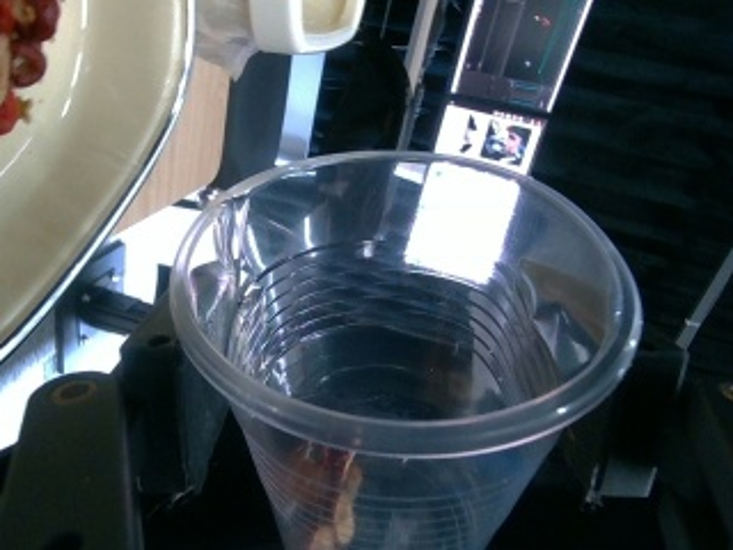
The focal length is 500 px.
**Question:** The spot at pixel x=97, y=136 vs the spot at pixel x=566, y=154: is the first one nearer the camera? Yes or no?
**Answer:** yes

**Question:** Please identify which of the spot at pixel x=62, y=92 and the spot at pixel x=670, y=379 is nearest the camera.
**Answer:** spot at pixel x=670, y=379

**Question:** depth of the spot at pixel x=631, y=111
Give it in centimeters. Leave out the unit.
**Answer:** 219

